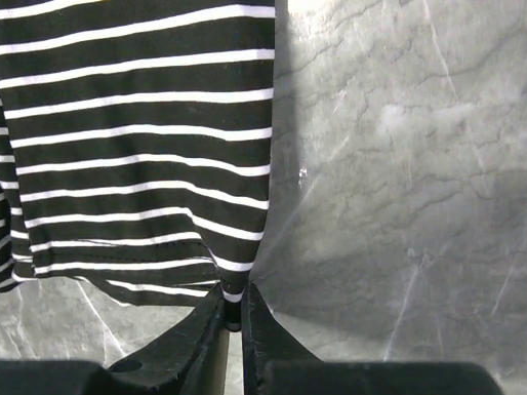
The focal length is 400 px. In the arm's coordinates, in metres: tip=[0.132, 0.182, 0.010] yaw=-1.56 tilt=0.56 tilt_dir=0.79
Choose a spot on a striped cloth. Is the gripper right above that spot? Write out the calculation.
Striped cloth: at (106, 123)
Going straight down, the gripper lands at: (235, 294)
Error right in the image ≈ -0.043 m
Error up in the image ≈ 0.059 m
Image right, in the arm's axes = (cos(yaw), sin(yaw)) = (cos(-1.56), sin(-1.56)) = (0.011, -1.000)
Image up, in the arm's axes = (-sin(yaw), cos(yaw)) = (1.000, 0.011)
Move = error right · image right + error up · image up = -0.043 · (0.011, -1.000) + 0.059 · (1.000, 0.011) = (0.059, 0.044) m
Target = tip + move = (0.132, 0.182) + (0.059, 0.044) = (0.191, 0.226) m
Length of the move = √(0.059² + 0.044²) = 0.074 m
Lined up (within 0.02 m)? 0.074 ≥ 0.02, so no
